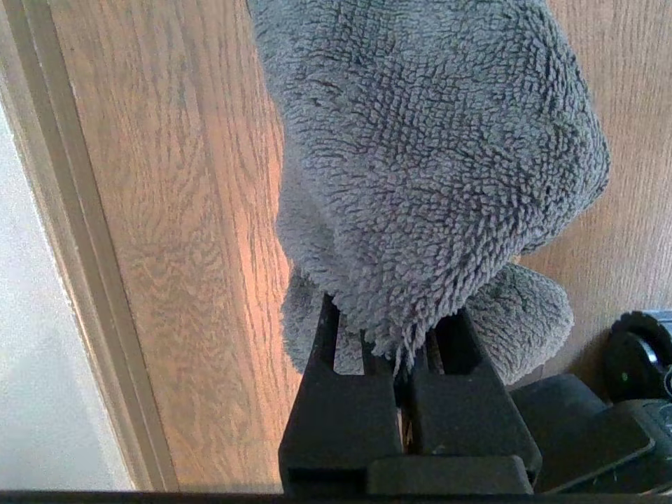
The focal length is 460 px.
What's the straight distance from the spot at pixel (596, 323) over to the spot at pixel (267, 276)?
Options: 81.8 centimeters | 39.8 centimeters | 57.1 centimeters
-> 39.8 centimeters
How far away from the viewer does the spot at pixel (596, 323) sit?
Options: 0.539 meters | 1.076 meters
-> 0.539 meters
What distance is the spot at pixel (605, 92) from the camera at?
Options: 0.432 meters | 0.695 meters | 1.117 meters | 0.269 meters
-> 0.432 meters
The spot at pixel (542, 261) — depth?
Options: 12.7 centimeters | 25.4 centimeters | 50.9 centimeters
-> 50.9 centimeters
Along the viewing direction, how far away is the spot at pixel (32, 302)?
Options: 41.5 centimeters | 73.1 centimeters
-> 41.5 centimeters
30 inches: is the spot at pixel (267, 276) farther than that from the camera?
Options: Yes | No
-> No
